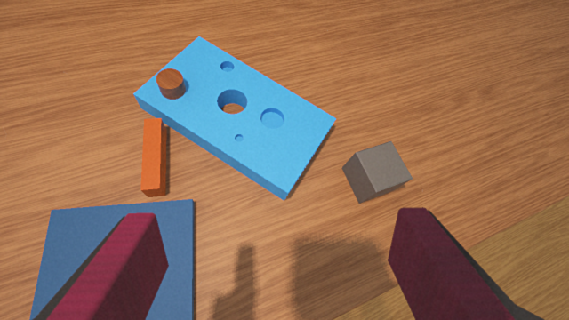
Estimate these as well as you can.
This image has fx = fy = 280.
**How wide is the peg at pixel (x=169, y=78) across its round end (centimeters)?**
2.3

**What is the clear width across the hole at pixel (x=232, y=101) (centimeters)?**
2.8

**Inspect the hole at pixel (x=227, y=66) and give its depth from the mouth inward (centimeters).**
0.9

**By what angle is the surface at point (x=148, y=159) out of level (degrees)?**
0

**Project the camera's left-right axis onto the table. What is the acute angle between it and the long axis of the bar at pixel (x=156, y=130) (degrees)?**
81

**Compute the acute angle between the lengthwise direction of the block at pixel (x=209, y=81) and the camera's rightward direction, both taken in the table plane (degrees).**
32

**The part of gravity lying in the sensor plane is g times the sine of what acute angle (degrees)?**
25

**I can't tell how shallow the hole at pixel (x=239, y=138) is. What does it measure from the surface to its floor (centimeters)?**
0.4

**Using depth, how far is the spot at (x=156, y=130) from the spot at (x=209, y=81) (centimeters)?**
6.9

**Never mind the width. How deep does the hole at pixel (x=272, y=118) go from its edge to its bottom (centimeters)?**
0.7

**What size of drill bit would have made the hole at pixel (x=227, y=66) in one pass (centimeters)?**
1.4

